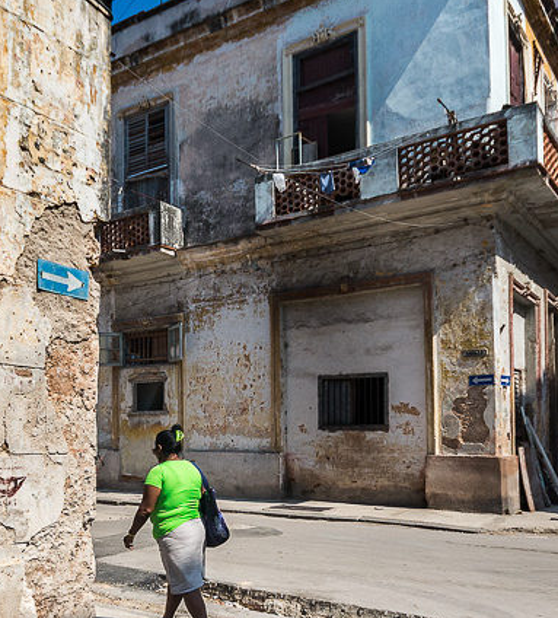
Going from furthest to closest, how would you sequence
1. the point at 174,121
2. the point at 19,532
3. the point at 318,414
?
the point at 174,121 > the point at 318,414 > the point at 19,532

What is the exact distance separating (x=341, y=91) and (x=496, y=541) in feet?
28.9

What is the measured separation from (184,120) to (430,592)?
12347 mm

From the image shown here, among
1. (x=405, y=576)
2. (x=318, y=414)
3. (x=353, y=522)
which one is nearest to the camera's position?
(x=405, y=576)

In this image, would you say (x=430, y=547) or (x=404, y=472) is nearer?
(x=430, y=547)

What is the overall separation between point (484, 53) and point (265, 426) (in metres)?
7.38

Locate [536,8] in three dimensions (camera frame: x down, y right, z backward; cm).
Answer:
(-563, 480, -1465)

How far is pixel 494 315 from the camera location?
11512 millimetres

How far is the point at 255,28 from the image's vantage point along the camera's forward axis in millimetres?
14986

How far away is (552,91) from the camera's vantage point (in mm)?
16567

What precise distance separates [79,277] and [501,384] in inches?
350

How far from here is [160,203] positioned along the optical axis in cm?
1491

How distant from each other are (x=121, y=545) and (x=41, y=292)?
17.4ft

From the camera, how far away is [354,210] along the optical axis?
40.3 ft

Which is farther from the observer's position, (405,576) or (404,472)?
(404,472)

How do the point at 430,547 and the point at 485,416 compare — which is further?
the point at 485,416

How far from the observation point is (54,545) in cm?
352

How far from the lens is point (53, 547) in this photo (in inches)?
138

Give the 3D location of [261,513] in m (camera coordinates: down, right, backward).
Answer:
(3.41, -0.29, -11.31)

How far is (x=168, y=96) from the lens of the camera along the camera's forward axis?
53.3ft

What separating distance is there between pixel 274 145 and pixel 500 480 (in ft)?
25.4

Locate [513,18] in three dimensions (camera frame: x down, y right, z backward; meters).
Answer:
(-5.11, 4.10, -13.69)

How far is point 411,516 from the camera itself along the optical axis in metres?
10.7
